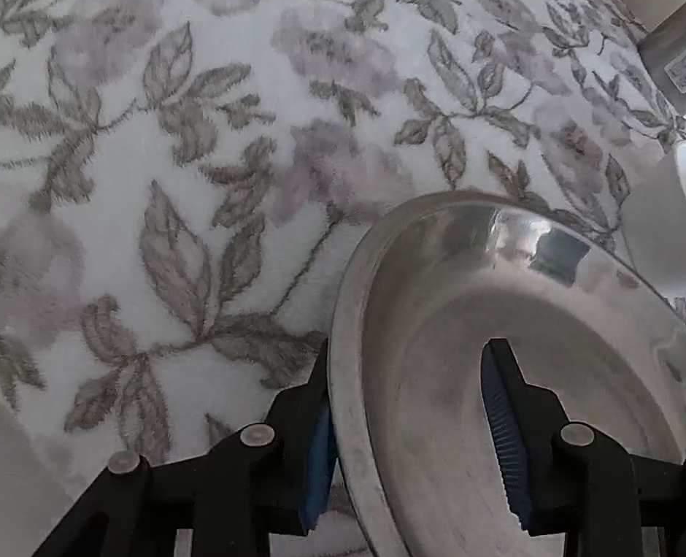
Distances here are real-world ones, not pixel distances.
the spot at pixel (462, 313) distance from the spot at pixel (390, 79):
14.1 centimeters
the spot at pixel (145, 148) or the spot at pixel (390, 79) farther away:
the spot at pixel (390, 79)
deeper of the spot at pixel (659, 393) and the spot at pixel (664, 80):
the spot at pixel (664, 80)
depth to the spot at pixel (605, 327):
19.4 centimeters
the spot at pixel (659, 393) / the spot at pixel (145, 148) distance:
27.9 centimeters
